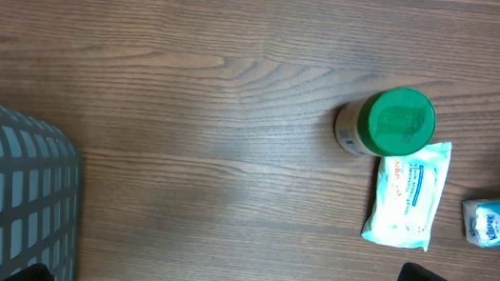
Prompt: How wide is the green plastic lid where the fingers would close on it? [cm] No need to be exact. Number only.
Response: 7

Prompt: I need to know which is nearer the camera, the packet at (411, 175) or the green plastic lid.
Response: green plastic lid

